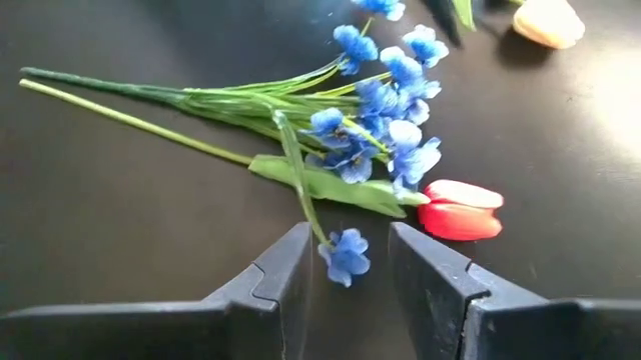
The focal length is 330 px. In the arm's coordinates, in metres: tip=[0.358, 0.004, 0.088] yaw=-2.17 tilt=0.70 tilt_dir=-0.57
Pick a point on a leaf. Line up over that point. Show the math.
Leaf: at (371, 195)
Going straight down, the gripper lands at: (348, 258)
Offset right in the image ≈ 0.013 m
Offset up in the image ≈ 0.036 m
Image right, in the arm's axes = (cos(yaw), sin(yaw)) = (cos(-2.17), sin(-2.17)) = (-0.564, -0.826)
Image up, in the arm's axes = (-sin(yaw), cos(yaw)) = (0.826, -0.564)
Move = offset right × image right + offset up × image up = 0.013 × (-0.564, -0.826) + 0.036 × (0.826, -0.564) = (0.022, -0.031) m
Goal = tip + move = (0.358, 0.004) + (0.022, -0.031) = (0.380, -0.027) m
Length of the move = √(0.022² + (-0.031)²) = 0.038 m
Lined up to begin with (within 0.02 m)? 0.038 ≥ 0.02, so no
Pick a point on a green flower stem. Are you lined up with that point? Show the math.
Green flower stem: at (110, 113)
Going straight down, the gripper lands at: (348, 258)
Offset right in the image ≈ -0.165 m
Offset up in the image ≈ 0.102 m
Image right, in the arm's axes = (cos(yaw), sin(yaw)) = (cos(-2.17), sin(-2.17)) = (-0.564, -0.826)
Image up, in the arm's axes = (-sin(yaw), cos(yaw)) = (0.826, -0.564)
Move = offset right × image right + offset up × image up = -0.165 × (-0.564, -0.826) + 0.102 × (0.826, -0.564) = (0.177, 0.079) m
Goal = tip + move = (0.358, 0.004) + (0.177, 0.079) = (0.535, 0.083) m
Length of the move = √(0.177² + 0.079²) = 0.194 m
Lined up (within 0.02 m)? 0.194 ≥ 0.02, so no
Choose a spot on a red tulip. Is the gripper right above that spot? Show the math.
Red tulip: at (457, 218)
Going straight down, the gripper lands at: (348, 258)
Offset right in the image ≈ 0.060 m
Offset up in the image ≈ 0.022 m
Image right, in the arm's axes = (cos(yaw), sin(yaw)) = (cos(-2.17), sin(-2.17)) = (-0.564, -0.826)
Image up, in the arm's axes = (-sin(yaw), cos(yaw)) = (0.826, -0.564)
Move = offset right × image right + offset up × image up = 0.060 × (-0.564, -0.826) + 0.022 × (0.826, -0.564) = (-0.016, -0.062) m
Goal = tip + move = (0.358, 0.004) + (-0.016, -0.062) = (0.342, -0.058) m
Length of the move = √((-0.016)² + (-0.062)²) = 0.064 m
Lined up (within 0.02 m)? 0.064 ≥ 0.02, so no
